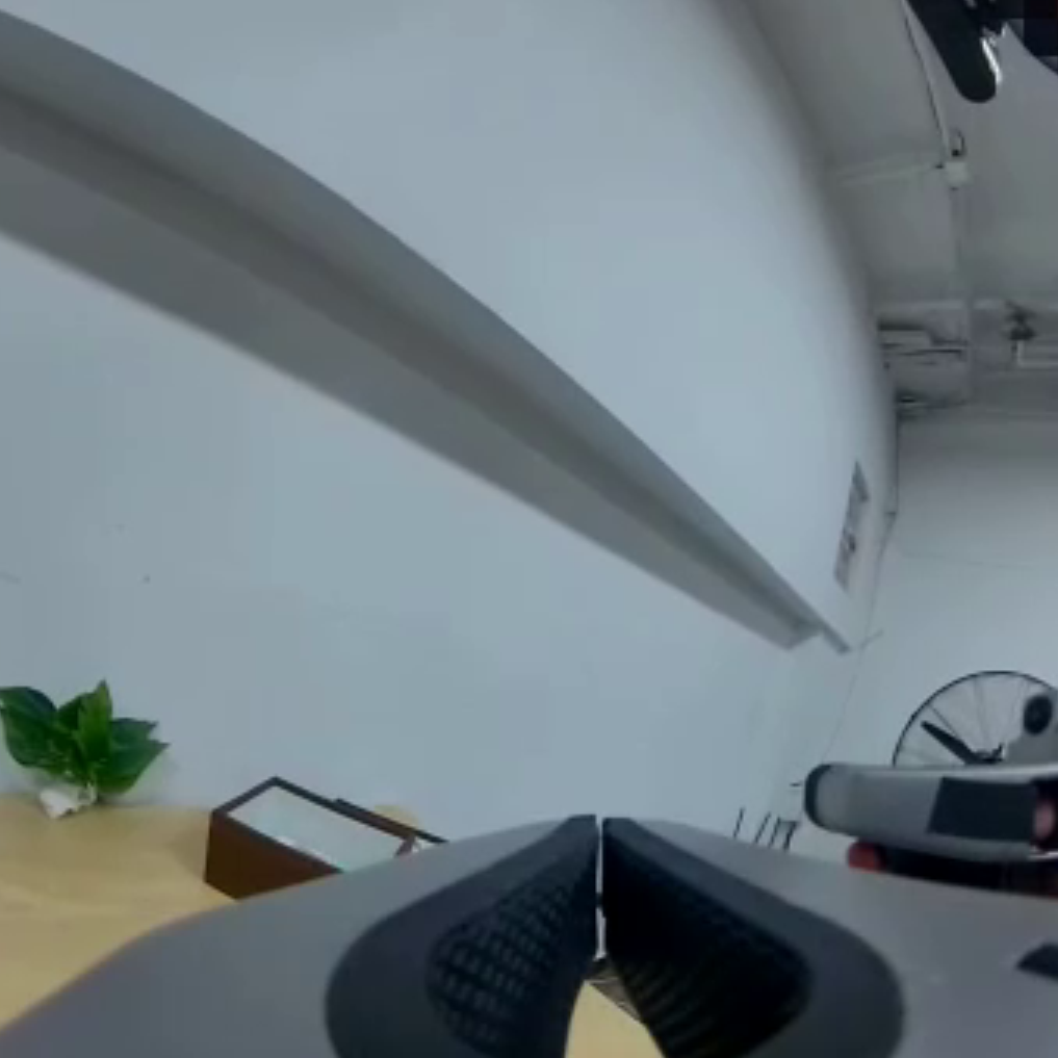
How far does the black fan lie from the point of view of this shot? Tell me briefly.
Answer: 1512 millimeters, roughly.
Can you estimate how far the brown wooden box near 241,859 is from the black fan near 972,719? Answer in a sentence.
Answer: That's roughly 2148 millimeters.
